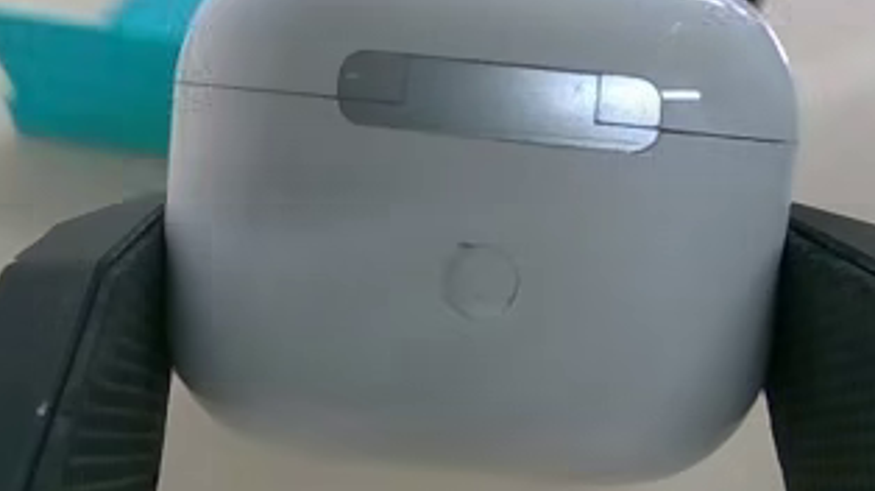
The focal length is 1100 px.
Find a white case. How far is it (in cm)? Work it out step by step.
Position in the image: (483, 202)
Opposite edges: (169, 174), (784, 236)
Size in pixels = √((784 − 169)² + (236 − 174)²) = 618 px
Actual size ≈ 5.2 cm
Distance = focal length × actual size / size in pixels = 1100 × 5.2 / 618 = 9.3 cm
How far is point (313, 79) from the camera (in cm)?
9.0
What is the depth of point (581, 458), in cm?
9.2
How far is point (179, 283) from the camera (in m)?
0.095
